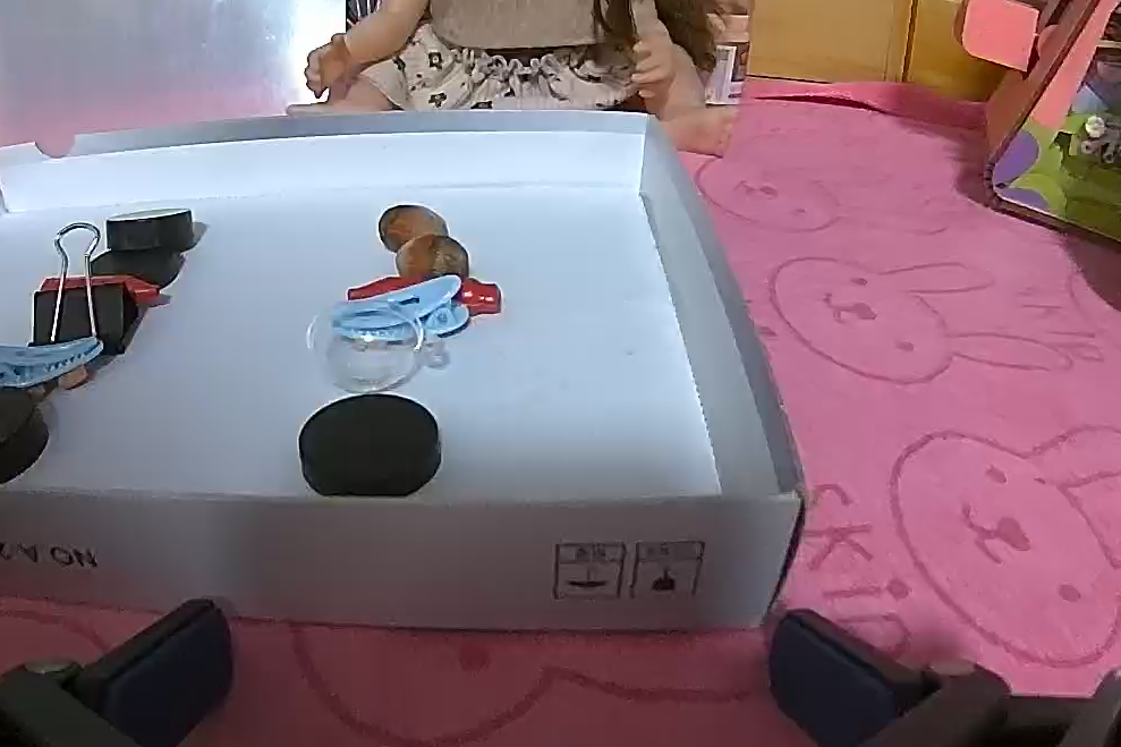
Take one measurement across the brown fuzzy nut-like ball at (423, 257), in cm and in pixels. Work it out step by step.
Real span ~ 2.2 cm
Opposite edges: (396, 257), (467, 257)
Span in pixels = 467 - 396 = 71 px
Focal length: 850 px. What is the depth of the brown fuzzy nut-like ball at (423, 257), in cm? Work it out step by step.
Distance = focal length * real span / span in pixels = 850 * 2.2 / 71 = 26.3 cm
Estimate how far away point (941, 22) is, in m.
0.435
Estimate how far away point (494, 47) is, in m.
0.402
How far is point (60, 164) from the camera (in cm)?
32.8
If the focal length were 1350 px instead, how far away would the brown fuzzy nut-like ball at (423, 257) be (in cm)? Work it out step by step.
Distance = focal length * real span / span in pixels = 1350 * 2.2 / 71 = 41.8 cm
